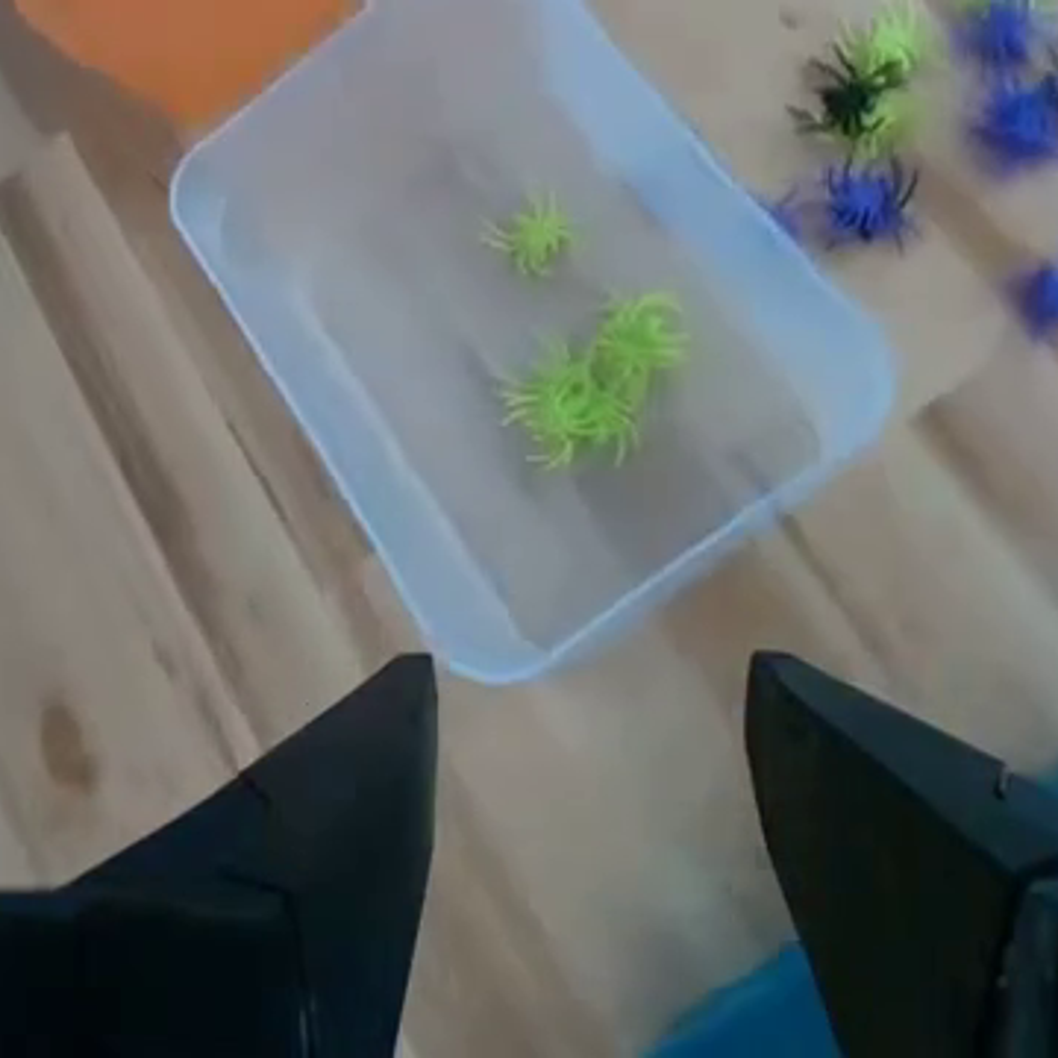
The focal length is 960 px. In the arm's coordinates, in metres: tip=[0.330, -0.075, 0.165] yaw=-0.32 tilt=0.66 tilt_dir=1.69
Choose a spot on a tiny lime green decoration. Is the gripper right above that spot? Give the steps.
Tiny lime green decoration: pixel (577, 401)
Going straight down, the gripper lands at: (746, 730)
Gap right in the picture ≈ -0.046 m
Gap up in the picture ≈ 0.101 m
Picture right, in the arm's axes = (cos(yaw), sin(yaw)) = (cos(-0.32), sin(-0.32)) = (0.949, -0.315)
Picture up, in the arm's axes = (-sin(yaw), cos(yaw)) = (0.315, 0.949)
Move = gap right × picture right + gap up × picture up = -0.046 × (0.949, -0.315) + 0.101 × (0.315, 0.949) = (-0.012, 0.110) m
New position = tip + move = (0.330, -0.075) + (-0.012, 0.110) = (0.318, 0.035) m
Length of the move = √((-0.012)² + 0.110²) = 0.111 m
Lined up (within 0.02 m)? 0.111 ≥ 0.02, so no
